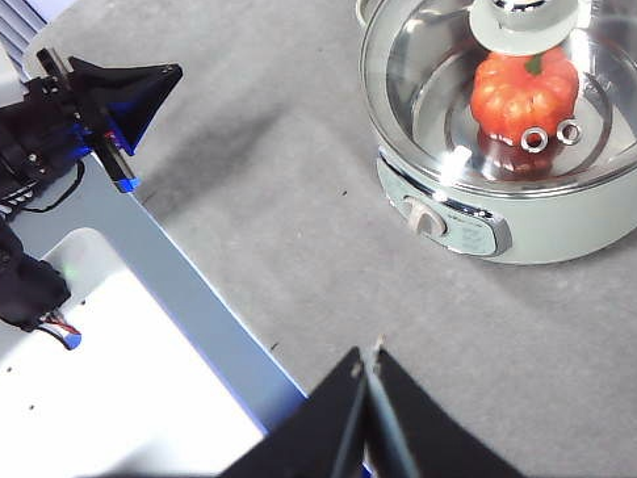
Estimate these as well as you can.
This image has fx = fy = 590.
Which one is closer up, the point at x=198, y=103 or the point at x=327, y=440? Use a full sentence.
Of the point at x=198, y=103 and the point at x=327, y=440, the lower depth value goes to the point at x=327, y=440.
Looking at this photo, what's the depth of the point at x=192, y=380? Roughly is fine. Use a full sentence.
The range from the camera to the point at x=192, y=380 is 0.53 metres.
How far would I have to move to get from the point at x=326, y=372 to the point at x=327, y=440 in a straight line? Roughly is fine. Use a full sentence.
Measured in 3D, the distance from the point at x=326, y=372 to the point at x=327, y=440 is 0.42 metres.
Tell me how far into the scene the point at x=331, y=289 sits, measured from the camera. Roughly is fine. Use a full sentence.
The point at x=331, y=289 has a depth from the camera of 0.53 metres.
I'm checking: the point at x=352, y=3 further than 0.28 metres from the camera?
Yes.
